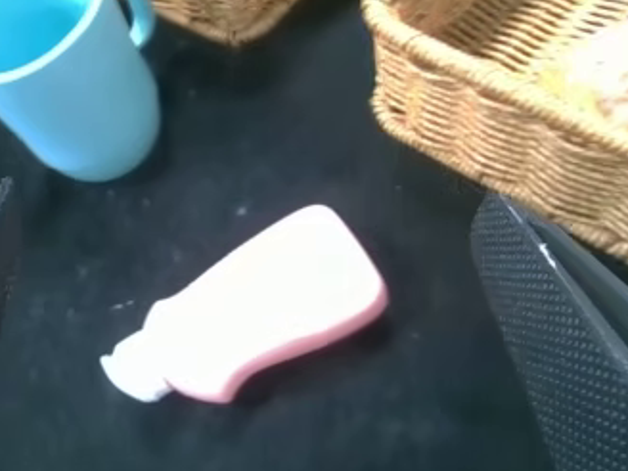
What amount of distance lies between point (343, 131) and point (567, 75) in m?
0.101

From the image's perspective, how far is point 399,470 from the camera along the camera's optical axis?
0.236 meters

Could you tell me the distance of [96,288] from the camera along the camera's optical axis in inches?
11.38

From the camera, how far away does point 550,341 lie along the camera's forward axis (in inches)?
4.18

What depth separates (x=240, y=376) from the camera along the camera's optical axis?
0.803ft

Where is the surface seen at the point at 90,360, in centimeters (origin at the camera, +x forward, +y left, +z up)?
(27.1, 10.2, -5.8)

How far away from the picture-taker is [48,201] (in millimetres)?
318

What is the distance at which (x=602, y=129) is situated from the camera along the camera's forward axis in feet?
0.707

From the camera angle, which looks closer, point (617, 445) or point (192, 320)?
point (617, 445)

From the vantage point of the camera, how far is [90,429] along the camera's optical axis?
0.841 feet

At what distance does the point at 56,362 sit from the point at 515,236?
0.226 m

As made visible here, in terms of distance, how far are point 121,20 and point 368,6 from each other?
0.108 metres

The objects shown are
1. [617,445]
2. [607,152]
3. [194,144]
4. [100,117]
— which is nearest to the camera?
[617,445]

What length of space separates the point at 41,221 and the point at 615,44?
0.266 meters

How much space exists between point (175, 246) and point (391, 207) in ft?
0.335

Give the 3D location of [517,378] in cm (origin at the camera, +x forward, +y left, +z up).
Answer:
(24.7, -7.4, -5.3)

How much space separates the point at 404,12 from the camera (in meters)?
0.280

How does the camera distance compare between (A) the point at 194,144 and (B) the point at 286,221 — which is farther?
(A) the point at 194,144

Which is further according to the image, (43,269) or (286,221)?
(43,269)

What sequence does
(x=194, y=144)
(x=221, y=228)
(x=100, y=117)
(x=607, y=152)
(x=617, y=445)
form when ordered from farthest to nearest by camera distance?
1. (x=194, y=144)
2. (x=221, y=228)
3. (x=100, y=117)
4. (x=607, y=152)
5. (x=617, y=445)

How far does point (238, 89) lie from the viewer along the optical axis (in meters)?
0.335

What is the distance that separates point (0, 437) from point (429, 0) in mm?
275

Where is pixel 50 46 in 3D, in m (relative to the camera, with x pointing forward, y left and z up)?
(0.300, 0.134, 0.097)
